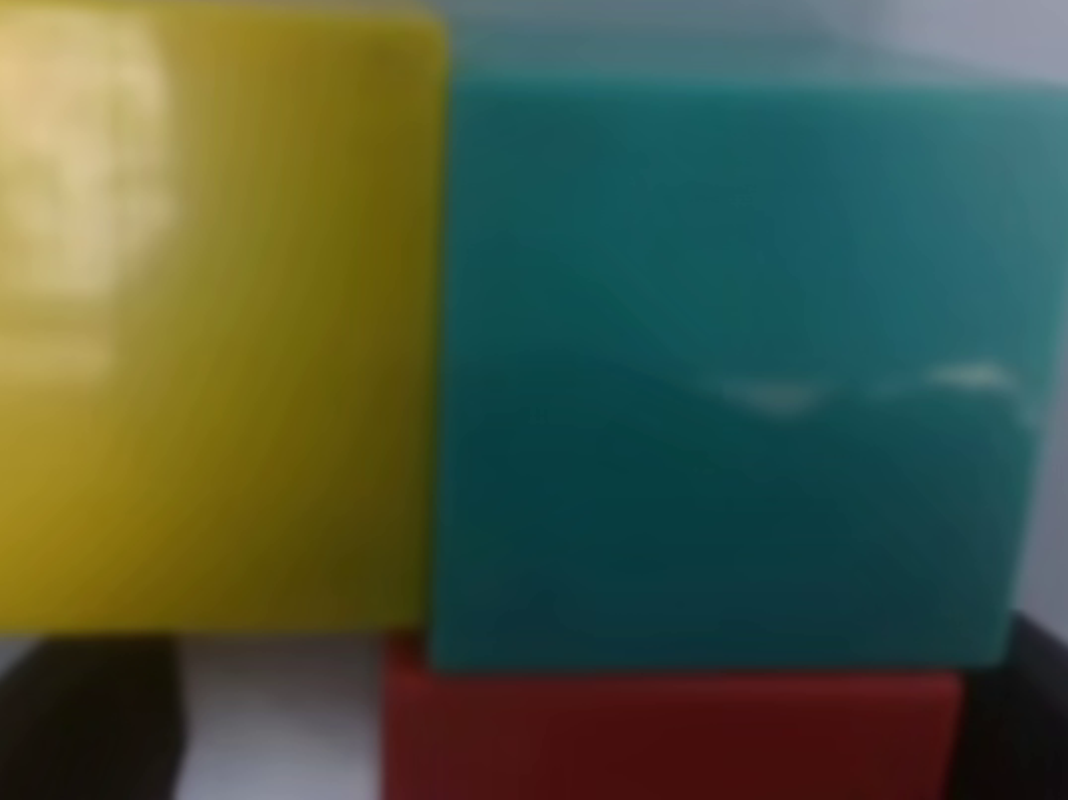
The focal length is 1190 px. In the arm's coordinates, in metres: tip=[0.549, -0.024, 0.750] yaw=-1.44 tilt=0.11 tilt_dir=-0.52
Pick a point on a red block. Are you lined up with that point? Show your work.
Red block: pixel (669, 731)
Going straight down, the gripper lands at: (510, 637)
Offset right in the picture ≈ 0.009 m
Offset up in the picture ≈ 0.008 m (measured in the arm's xy plane; from this camera angle, the point appears below the landing spot)
Picture right, in the arm's axes = (cos(yaw), sin(yaw)) = (cos(-1.44), sin(-1.44)) = (0.130, -0.991)
Picture up, in the arm's axes = (-sin(yaw), cos(yaw)) = (0.991, 0.130)
Move = offset right · picture right + offset up · picture up = 0.009 · (0.130, -0.991) + 0.008 · (0.991, 0.130) = (0.009, -0.008) m
New position = tip + move = (0.549, -0.024) + (0.009, -0.008) = (0.558, -0.032) m
Length of the move = √(0.009² + (-0.008)²) = 0.012 m
Lined up (within 0.02 m)? 0.012 < 0.02, so yes
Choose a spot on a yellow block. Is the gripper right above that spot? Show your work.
Yellow block: pixel (133, 306)
Going straight down, the gripper lands at: (510, 637)
Offset right in the picture ≈ -0.029 m
Offset up in the picture ≈ 0.043 m
Picture right, in the arm's axes = (cos(yaw), sin(yaw)) = (cos(-1.44), sin(-1.44)) = (0.130, -0.991)
Picture up, in the arm's axes = (-sin(yaw), cos(yaw)) = (0.991, 0.130)
Move = offset right · picture right + offset up · picture up = -0.029 · (0.130, -0.991) + 0.043 · (0.991, 0.130) = (0.039, 0.034) m
New position = tip + move = (0.549, -0.024) + (0.039, 0.034) = (0.588, 0.010) m
Length of the move = √(0.039² + 0.034²) = 0.052 m
Lined up (within 0.02 m)? 0.052 ≥ 0.02, so no
